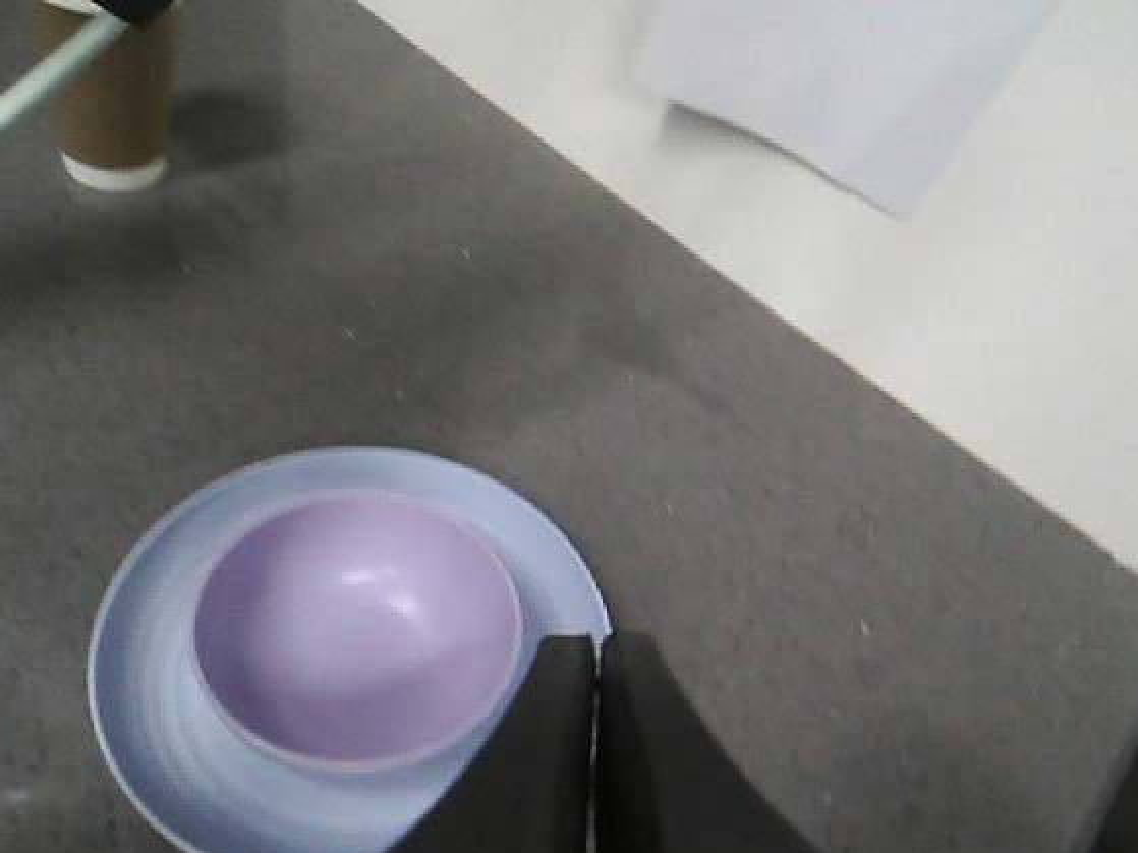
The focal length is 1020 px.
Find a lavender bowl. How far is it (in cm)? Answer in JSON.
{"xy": [361, 619], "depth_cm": 47.2}
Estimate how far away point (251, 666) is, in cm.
43.5
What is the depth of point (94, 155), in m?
0.582
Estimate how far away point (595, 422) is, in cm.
61.8
